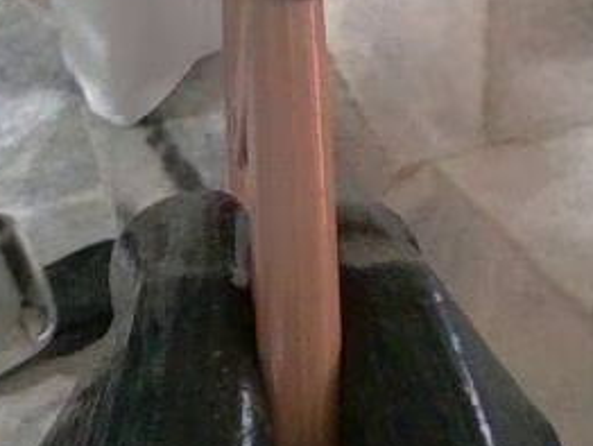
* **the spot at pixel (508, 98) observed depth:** 74.4 centimeters
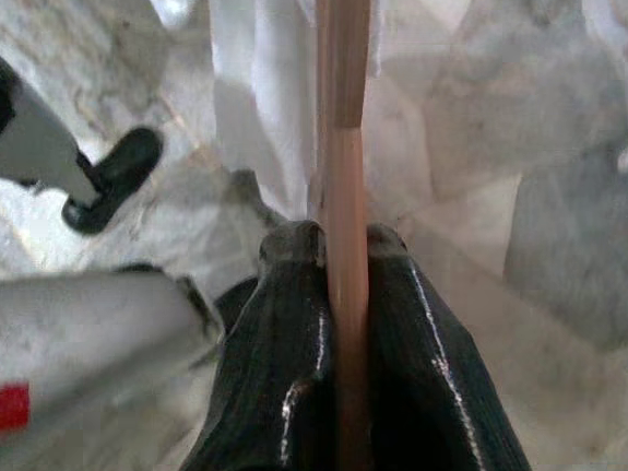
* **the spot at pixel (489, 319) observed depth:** 66.9 centimeters
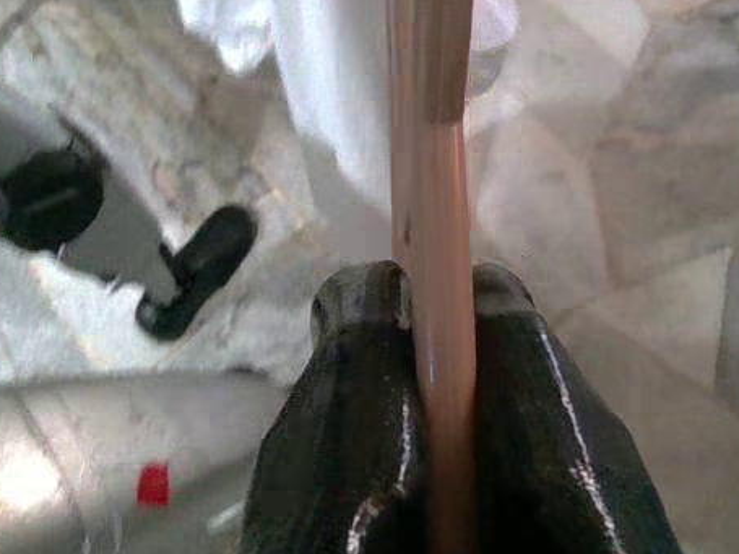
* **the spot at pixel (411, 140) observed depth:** 7.0 centimeters
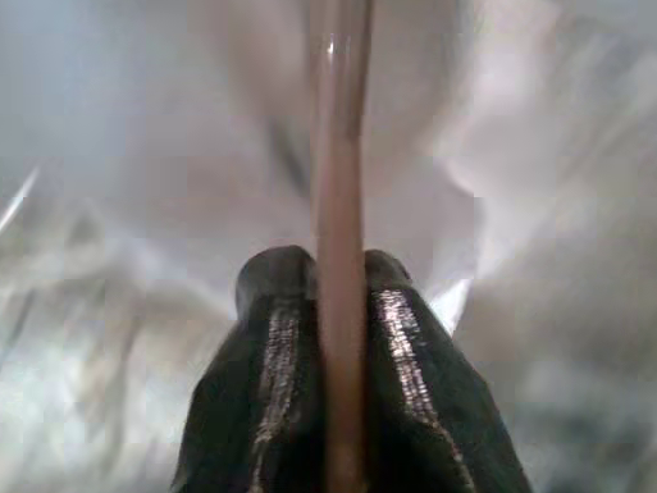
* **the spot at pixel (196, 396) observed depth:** 6.0 centimeters
